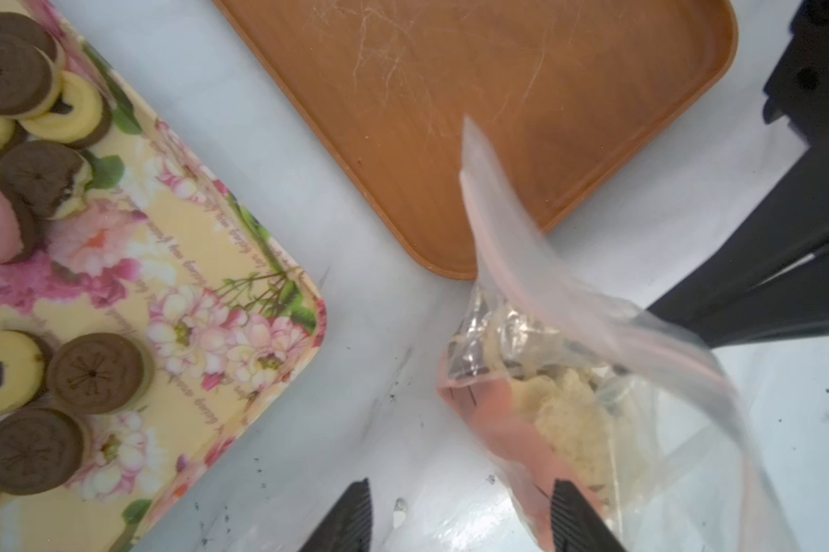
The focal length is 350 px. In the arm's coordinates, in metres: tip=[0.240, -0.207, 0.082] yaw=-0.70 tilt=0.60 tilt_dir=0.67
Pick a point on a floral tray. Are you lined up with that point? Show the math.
Floral tray: at (229, 303)
Where the gripper would land if lowered straight down: (444, 439)
Error right in the image: about -0.096 m
Error up in the image: about 0.058 m
Image right, in the arm's axes = (cos(yaw), sin(yaw)) = (cos(-0.70), sin(-0.70)) = (0.765, -0.644)
Image up, in the arm's axes = (-sin(yaw), cos(yaw)) = (0.644, 0.765)
Move = error right * image right + error up * image up = -0.096 * (0.765, -0.644) + 0.058 * (0.644, 0.765) = (-0.036, 0.106) m
New position = tip + move = (0.240, -0.207) + (-0.036, 0.106) = (0.204, -0.101) m
Length of the move = sqrt((-0.036)^2 + 0.106^2) = 0.112 m
Lined up (within 0.02 m)? 0.112 >= 0.02, so no
